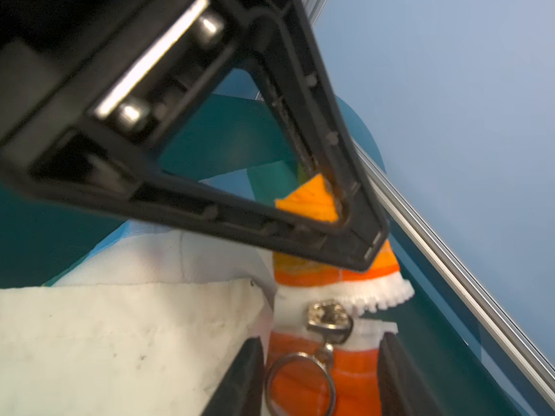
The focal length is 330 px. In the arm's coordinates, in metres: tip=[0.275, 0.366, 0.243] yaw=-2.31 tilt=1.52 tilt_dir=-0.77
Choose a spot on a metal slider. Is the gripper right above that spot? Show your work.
Metal slider: pixel (330, 316)
Going straight down, the gripper lands at: (311, 351)
Offset right in the image ≈ -0.001 m
Offset up in the image ≈ 0.002 m
Image right, in the arm's axes = (cos(yaw), sin(yaw)) = (cos(-2.31), sin(-2.31)) = (-0.674, -0.739)
Image up, in the arm's axes = (-sin(yaw), cos(yaw)) = (0.739, -0.674)
Move = offset right × image right + offset up × image up = -0.001 × (-0.674, -0.739) + 0.002 × (0.739, -0.674) = (0.002, -0.001) m
Goal = tip + move = (0.275, 0.366) + (0.002, -0.001) = (0.277, 0.365) m
Distance to move = √(0.002² + (-0.001)²) = 0.002 m
Lined up (within 0.02 m)? 0.002 < 0.02, so yes
